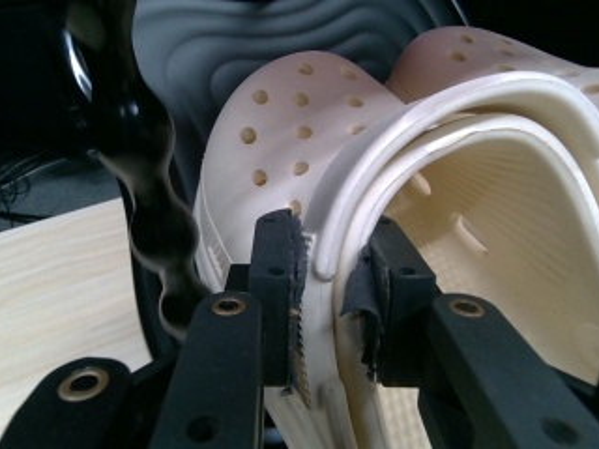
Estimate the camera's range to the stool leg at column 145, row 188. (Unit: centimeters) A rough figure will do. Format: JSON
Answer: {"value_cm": 8}
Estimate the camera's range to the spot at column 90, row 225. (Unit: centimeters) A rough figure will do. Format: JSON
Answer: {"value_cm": 43}
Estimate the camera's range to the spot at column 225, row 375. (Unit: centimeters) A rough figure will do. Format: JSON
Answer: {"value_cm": 6}
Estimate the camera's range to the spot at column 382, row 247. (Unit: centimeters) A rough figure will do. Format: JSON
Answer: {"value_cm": 9}
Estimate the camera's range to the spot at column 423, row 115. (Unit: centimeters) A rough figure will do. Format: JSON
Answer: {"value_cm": 9}
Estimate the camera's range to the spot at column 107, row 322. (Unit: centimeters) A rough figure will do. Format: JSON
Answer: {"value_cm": 33}
